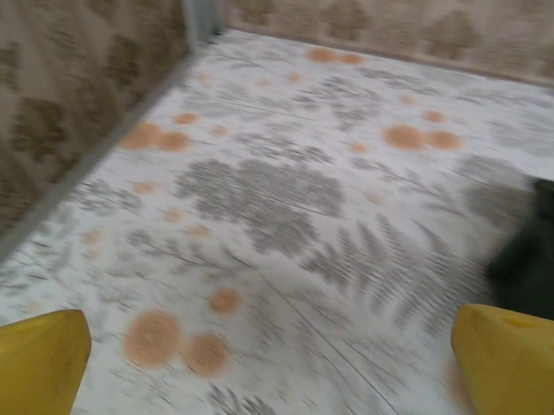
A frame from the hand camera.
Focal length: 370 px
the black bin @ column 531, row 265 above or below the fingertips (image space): Above.
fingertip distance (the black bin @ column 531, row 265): 20.5 centimeters.
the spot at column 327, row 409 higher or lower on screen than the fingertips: Lower.
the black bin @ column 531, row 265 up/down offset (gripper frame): 6.5 centimeters down.
